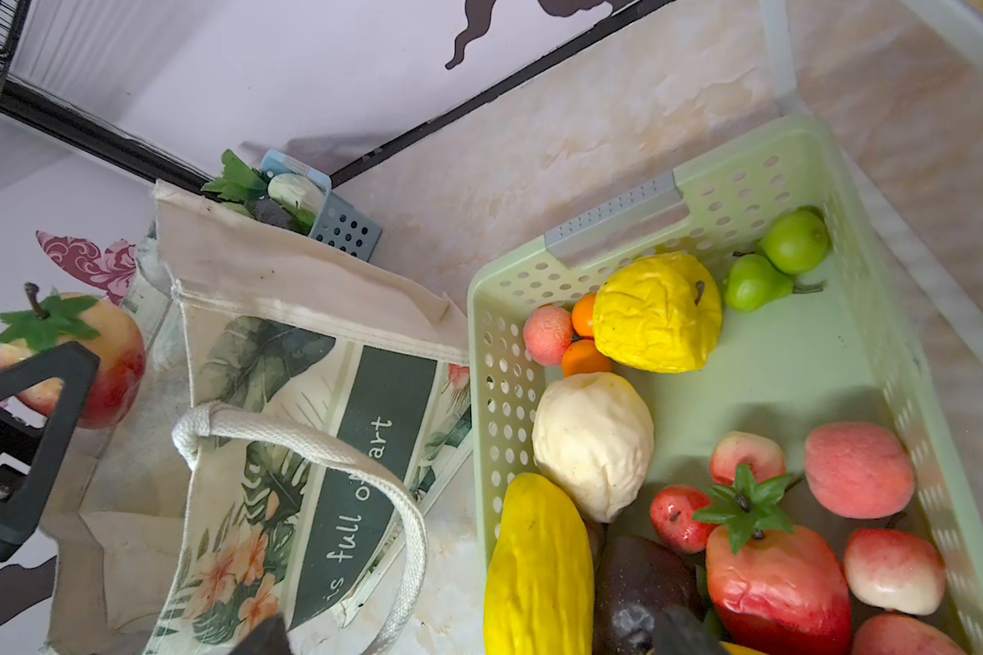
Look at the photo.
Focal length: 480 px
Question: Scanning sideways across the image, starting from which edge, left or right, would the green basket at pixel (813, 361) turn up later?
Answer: Left

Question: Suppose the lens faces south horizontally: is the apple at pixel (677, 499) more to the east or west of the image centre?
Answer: West

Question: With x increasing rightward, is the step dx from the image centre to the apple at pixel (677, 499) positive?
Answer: Yes

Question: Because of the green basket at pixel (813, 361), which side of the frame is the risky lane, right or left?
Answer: Right

